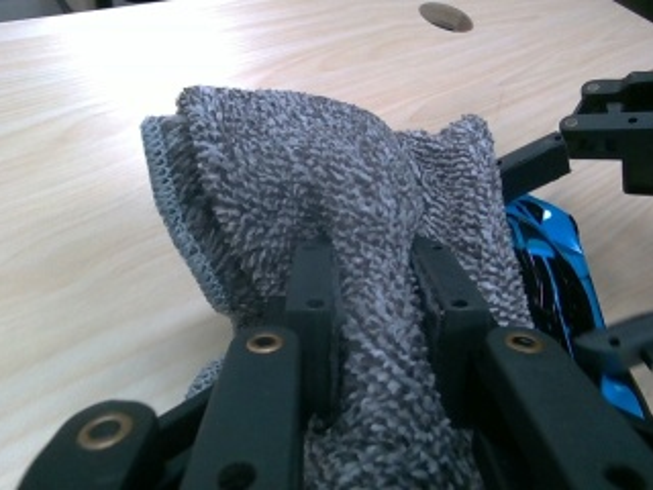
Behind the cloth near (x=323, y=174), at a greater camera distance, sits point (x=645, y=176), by 109mm.
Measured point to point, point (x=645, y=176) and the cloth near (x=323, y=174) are 180mm apart.
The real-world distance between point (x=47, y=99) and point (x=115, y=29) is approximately 77mm.
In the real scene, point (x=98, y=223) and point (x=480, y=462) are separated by 183mm, point to point.
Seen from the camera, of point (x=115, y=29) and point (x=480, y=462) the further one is point (x=115, y=29).
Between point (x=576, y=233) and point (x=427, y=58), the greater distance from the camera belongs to point (x=427, y=58).
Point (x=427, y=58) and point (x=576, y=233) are 189mm apart.
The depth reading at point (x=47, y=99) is 232mm.
